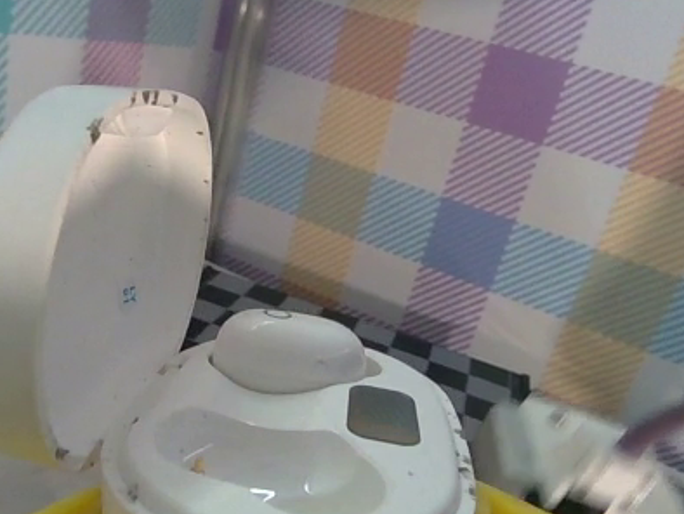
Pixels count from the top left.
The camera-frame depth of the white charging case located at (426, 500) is 62 mm.
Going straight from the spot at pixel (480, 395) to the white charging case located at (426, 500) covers 594 mm.
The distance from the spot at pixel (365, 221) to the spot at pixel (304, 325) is 780 mm.
